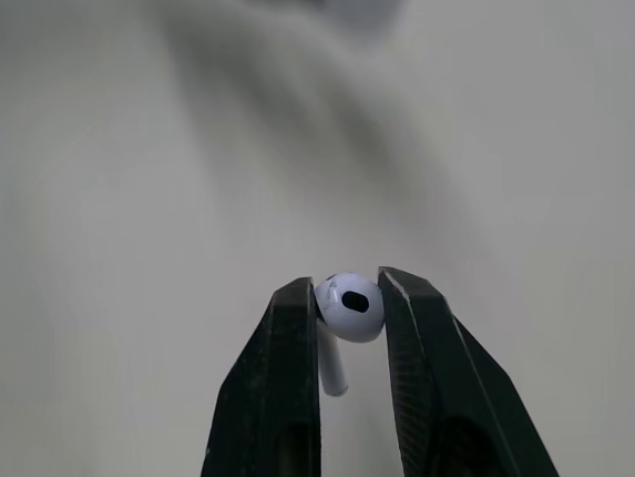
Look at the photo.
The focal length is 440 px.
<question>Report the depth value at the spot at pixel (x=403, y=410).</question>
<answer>around 74mm</answer>
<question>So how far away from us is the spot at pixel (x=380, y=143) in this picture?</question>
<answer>around 259mm</answer>
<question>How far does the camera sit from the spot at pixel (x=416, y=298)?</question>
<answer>around 78mm</answer>
